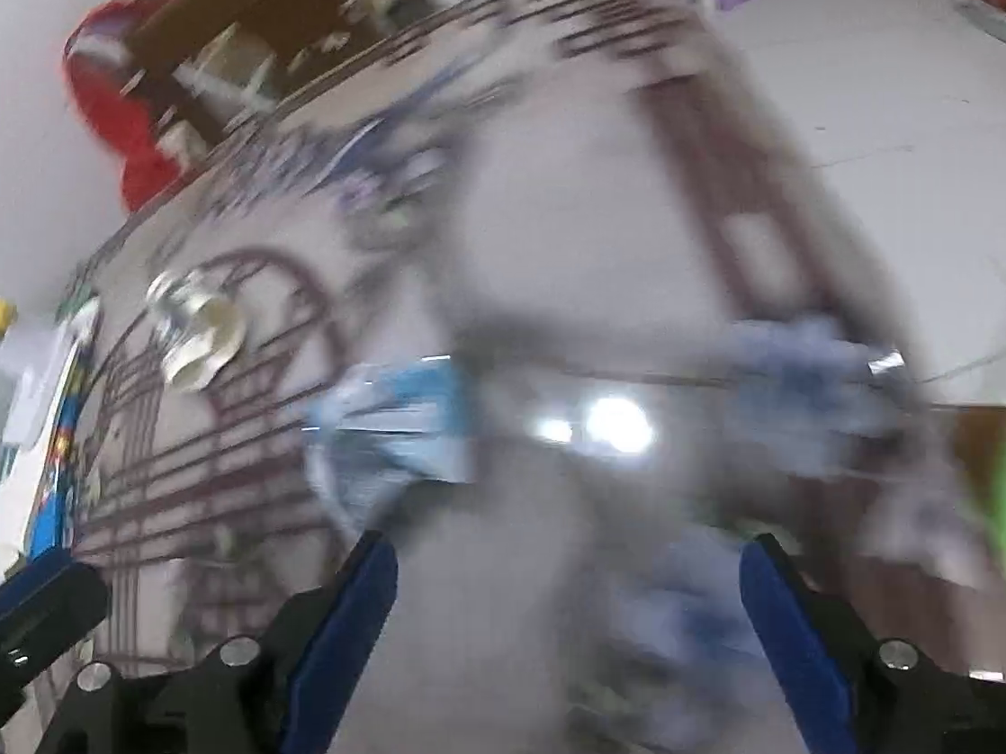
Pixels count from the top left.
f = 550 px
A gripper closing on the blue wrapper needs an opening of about 2.1 inches.
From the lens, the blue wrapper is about 8.1 inches away.
